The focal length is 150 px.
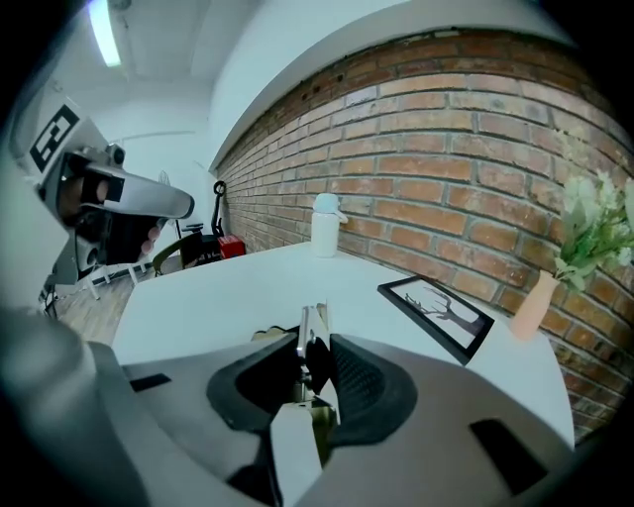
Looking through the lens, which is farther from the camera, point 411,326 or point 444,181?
point 444,181

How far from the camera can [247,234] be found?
125.5 centimetres

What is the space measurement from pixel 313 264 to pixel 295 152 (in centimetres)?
51.5

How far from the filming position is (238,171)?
1157 millimetres

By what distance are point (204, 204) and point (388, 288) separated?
278.5 cm

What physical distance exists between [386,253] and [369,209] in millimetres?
136

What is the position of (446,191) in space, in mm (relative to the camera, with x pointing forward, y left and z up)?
(251, -283, 148)

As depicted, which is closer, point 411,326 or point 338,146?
point 411,326

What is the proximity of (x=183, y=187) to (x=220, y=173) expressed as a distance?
742 millimetres

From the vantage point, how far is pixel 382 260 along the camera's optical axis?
40.9 centimetres

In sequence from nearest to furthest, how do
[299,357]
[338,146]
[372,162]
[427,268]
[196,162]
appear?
1. [299,357]
2. [427,268]
3. [372,162]
4. [338,146]
5. [196,162]

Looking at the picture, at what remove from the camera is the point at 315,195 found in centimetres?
54.4

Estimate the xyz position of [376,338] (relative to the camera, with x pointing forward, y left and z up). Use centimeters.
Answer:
(18.5, -8.3, -10.9)

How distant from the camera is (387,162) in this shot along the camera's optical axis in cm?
32.8

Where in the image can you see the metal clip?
(314, 336)

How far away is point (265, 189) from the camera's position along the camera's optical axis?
0.826m

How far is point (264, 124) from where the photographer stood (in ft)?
2.266

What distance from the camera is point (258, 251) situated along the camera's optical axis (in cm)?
113.4
